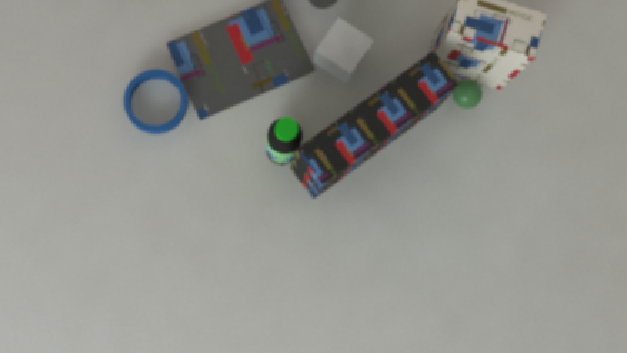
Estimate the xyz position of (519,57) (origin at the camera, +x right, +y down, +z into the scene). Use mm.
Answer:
(272, -158, 1249)

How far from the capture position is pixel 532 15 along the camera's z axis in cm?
124.5

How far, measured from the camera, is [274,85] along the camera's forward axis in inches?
53.90

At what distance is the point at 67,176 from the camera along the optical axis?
4.379 feet

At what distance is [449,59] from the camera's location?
4.387 ft

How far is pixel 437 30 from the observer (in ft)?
4.521

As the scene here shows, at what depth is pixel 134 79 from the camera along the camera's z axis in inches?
52.73

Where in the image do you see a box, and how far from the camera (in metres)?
(487, 37), 1.236 metres

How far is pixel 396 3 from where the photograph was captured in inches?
55.58

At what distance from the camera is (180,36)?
1.379 metres
